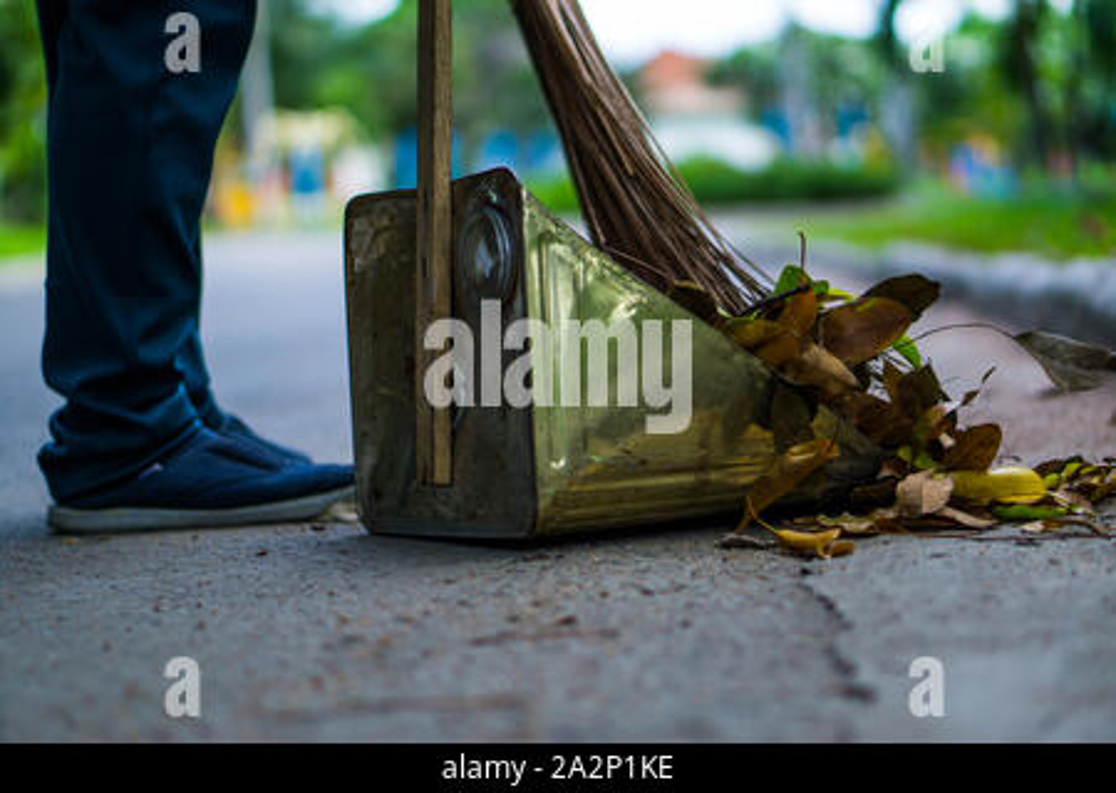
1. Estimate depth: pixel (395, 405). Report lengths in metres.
1.609
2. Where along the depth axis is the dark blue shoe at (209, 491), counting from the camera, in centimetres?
173.3
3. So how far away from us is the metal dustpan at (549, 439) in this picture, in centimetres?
149.5
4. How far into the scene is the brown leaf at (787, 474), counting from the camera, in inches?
60.6
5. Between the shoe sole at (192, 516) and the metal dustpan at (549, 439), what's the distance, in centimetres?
40.3
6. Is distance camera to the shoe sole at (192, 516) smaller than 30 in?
no
